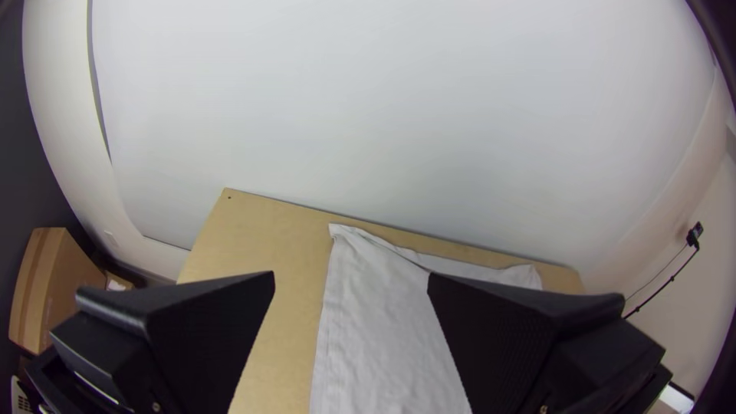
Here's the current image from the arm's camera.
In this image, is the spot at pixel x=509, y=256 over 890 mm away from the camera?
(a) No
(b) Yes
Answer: a
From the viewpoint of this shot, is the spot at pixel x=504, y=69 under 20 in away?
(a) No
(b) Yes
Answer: b
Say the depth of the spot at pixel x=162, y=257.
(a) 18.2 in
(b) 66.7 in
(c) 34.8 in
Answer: c
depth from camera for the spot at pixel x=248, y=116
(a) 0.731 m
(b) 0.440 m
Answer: b
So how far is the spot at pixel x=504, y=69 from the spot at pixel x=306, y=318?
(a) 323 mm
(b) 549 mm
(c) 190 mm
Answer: b
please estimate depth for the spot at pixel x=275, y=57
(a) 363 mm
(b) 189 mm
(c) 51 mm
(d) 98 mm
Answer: a
